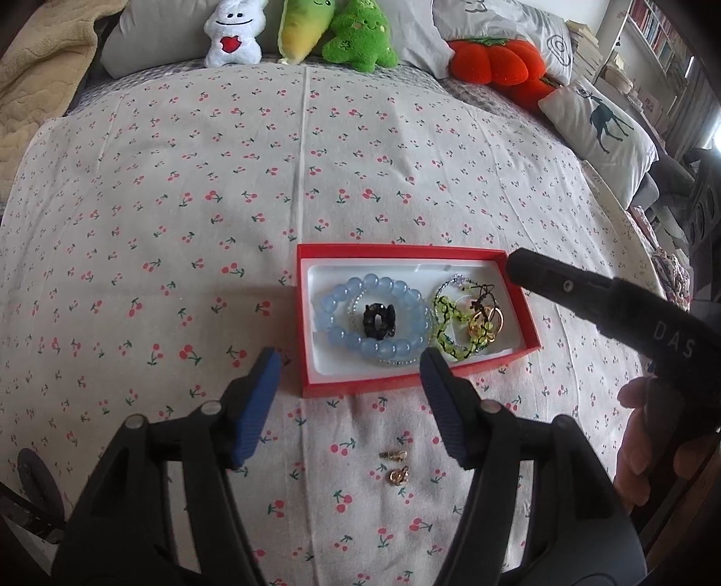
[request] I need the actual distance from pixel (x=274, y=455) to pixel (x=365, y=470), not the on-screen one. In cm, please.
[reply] 6.5 centimetres
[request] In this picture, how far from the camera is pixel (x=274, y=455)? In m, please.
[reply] About 0.156 metres from the camera.
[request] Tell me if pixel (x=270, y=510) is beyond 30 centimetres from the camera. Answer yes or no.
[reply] no
